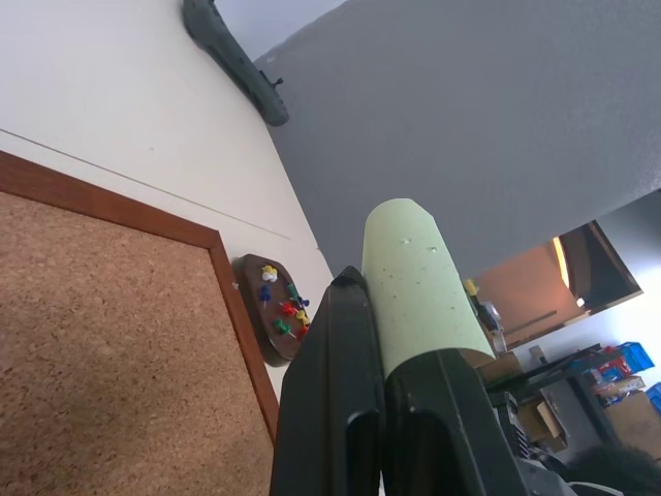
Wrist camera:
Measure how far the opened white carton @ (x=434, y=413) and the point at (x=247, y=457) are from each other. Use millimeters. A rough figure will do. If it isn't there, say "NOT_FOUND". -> NOT_FOUND
